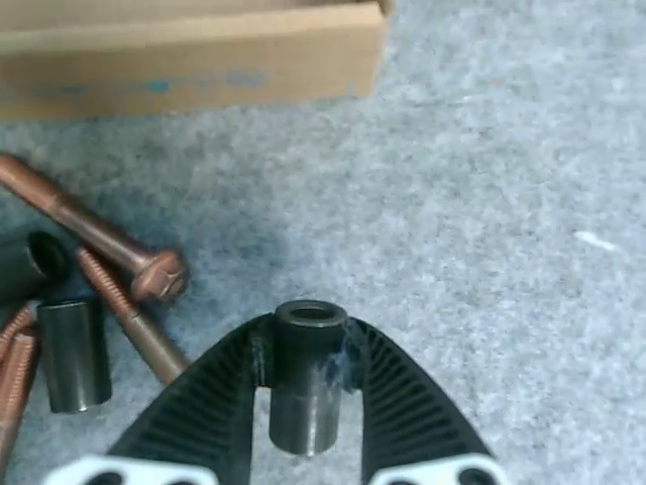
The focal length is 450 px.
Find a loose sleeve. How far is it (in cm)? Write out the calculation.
Pixel: (73, 354)
Endpoints: (67, 299), (81, 410)
Apparent size = √((81 - 67)² + (410 - 299)²) = 112 px
True size ≈ 3.4 cm
Distance = focal length × true size / apparent size = 450 × 3.4 / 112 = 13.7 cm
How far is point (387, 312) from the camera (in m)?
0.152
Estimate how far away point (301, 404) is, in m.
0.112
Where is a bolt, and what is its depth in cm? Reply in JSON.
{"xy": [102, 237], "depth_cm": 14.6}
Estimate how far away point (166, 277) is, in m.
0.142
